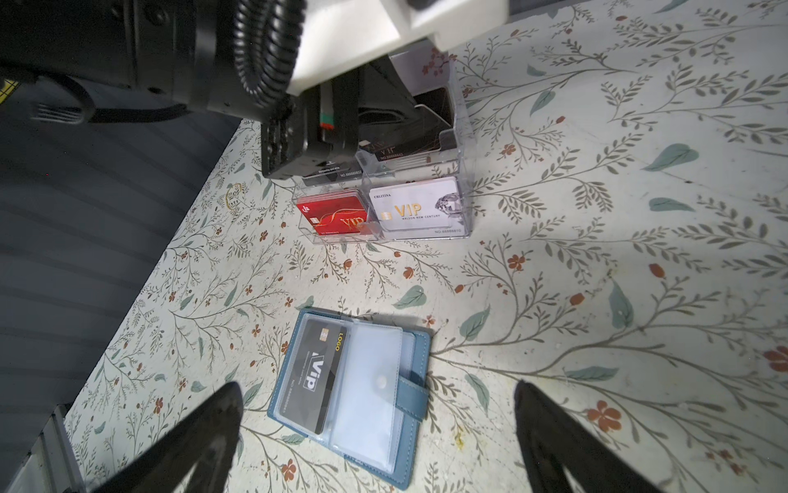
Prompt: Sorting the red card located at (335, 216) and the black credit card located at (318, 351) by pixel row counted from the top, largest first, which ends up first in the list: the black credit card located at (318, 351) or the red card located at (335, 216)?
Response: The black credit card

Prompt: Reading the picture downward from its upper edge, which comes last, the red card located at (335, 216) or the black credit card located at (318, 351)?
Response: The black credit card

